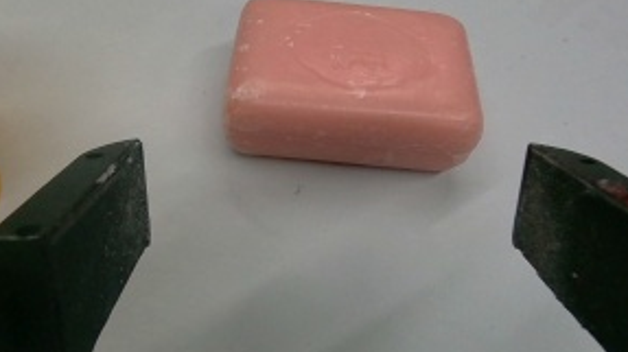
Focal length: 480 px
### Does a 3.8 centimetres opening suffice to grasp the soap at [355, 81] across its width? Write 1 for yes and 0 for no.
0

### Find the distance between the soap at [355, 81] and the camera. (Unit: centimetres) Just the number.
13.8

